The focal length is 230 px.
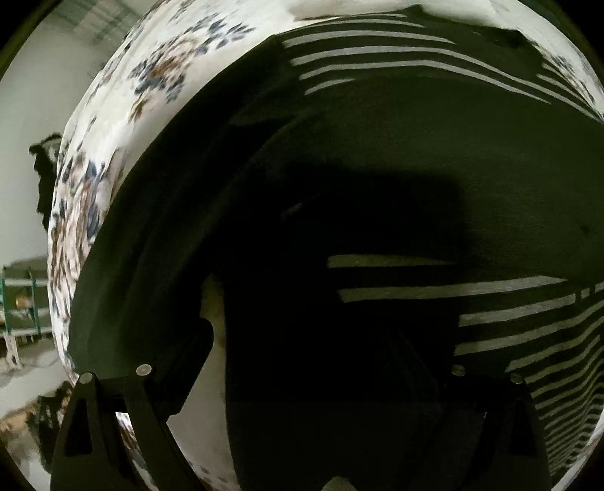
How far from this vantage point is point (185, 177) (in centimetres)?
14.8

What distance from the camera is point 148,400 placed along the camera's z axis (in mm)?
59

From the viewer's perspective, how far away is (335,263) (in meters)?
0.131

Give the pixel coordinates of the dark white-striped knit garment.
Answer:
(415,170)

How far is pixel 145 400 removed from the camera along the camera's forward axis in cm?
5.9

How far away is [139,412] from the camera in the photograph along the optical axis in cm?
5.3

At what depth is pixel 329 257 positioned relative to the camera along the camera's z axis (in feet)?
0.433
